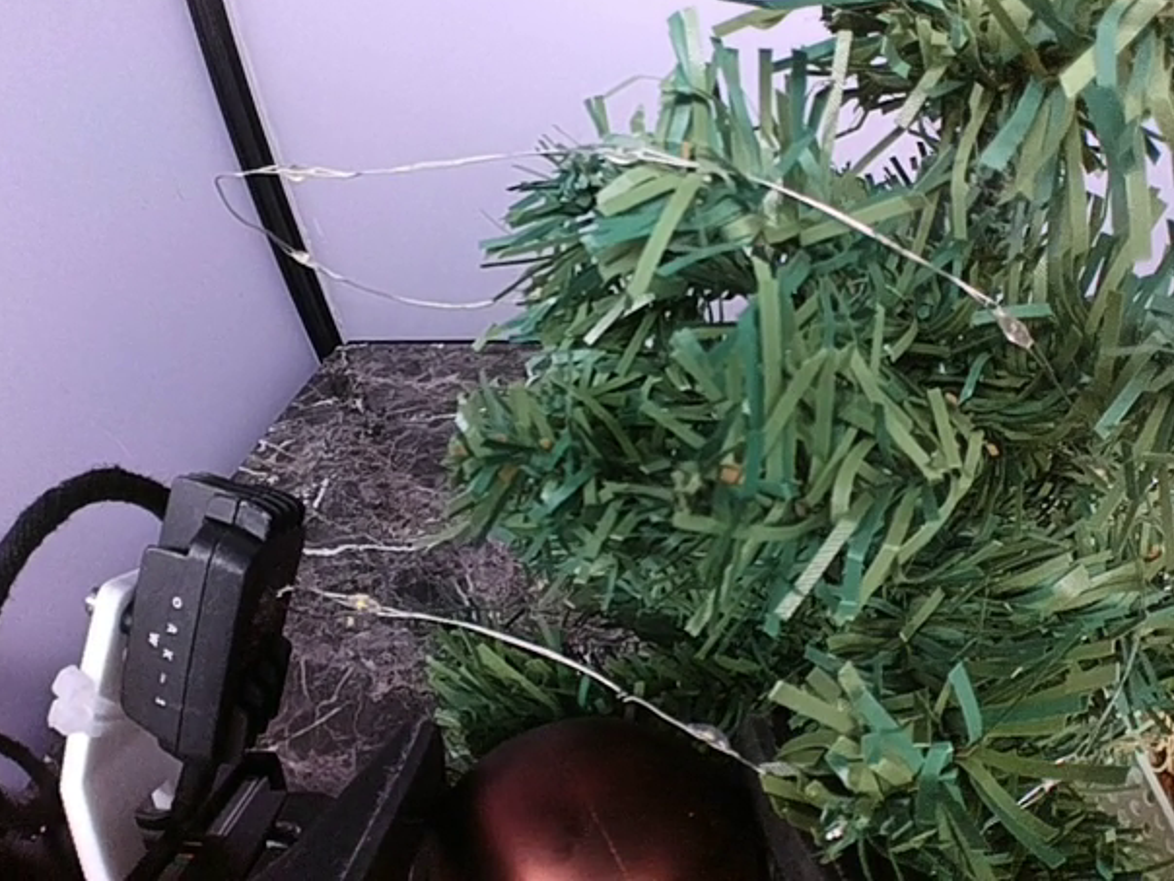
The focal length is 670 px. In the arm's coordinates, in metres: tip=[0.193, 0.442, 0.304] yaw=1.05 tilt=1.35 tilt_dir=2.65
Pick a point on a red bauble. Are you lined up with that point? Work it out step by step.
Red bauble: pixel (582, 798)
Where the gripper would land, going straight down: (591, 754)
Gap right in the image ≈ 0.001 m
Gap up in the image ≈ -0.013 m
Image right, in the arm's axes = (cos(yaw), sin(yaw)) = (cos(1.05), sin(1.05)) = (0.498, 0.867)
Image up, in the arm's axes = (-sin(yaw), cos(yaw)) = (-0.867, 0.498)
Move = gap right × image right + gap up × image up = 0.001 × (0.498, 0.867) + (-0.013) × (-0.867, 0.498) = (0.012, -0.006) m
Goal = tip + move = (0.193, 0.442) + (0.012, -0.006) = (0.205, 0.436) m
Length of the move = √(0.012² + (-0.006)²) = 0.013 m
Lined up (within 0.02 m)? 0.013 < 0.02, so yes
